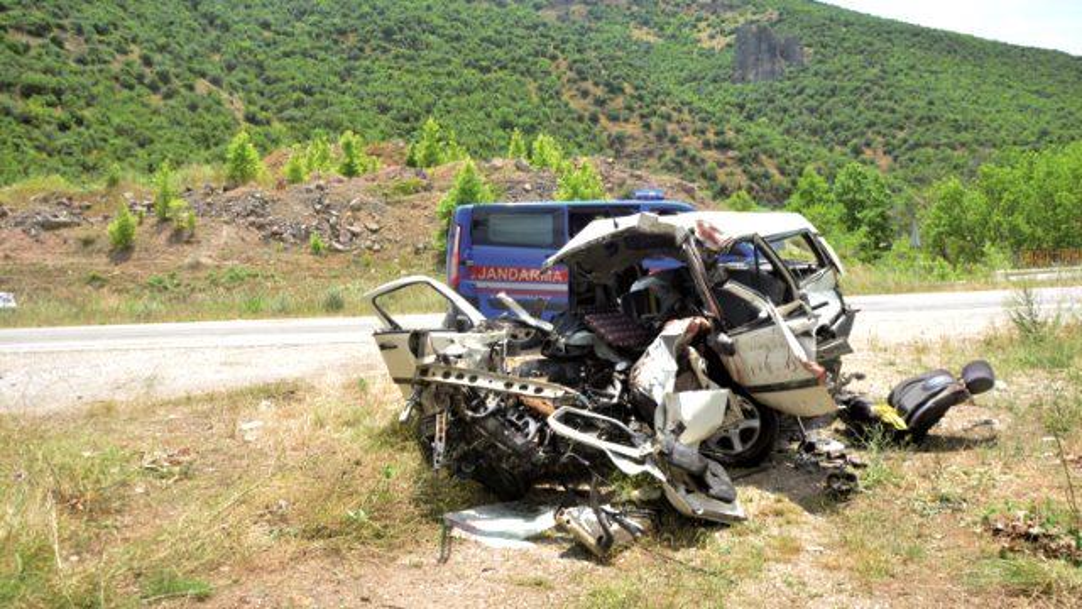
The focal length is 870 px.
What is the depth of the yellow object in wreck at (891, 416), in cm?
692.8
